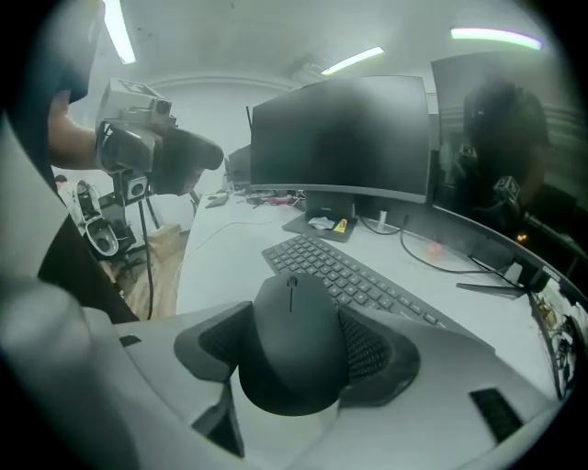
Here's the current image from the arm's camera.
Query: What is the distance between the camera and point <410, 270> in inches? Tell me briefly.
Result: Around 9.3 in.
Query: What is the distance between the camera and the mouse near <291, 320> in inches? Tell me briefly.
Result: Around 3.1 in.
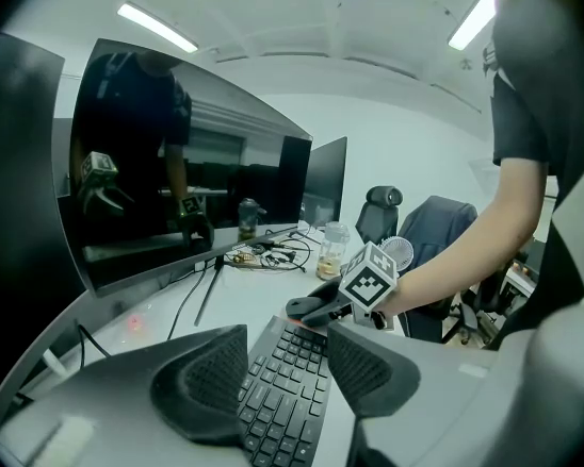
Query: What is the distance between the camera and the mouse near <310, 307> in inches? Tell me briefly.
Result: Around 12.2 in.
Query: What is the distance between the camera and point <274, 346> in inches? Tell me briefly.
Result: Around 8.9 in.
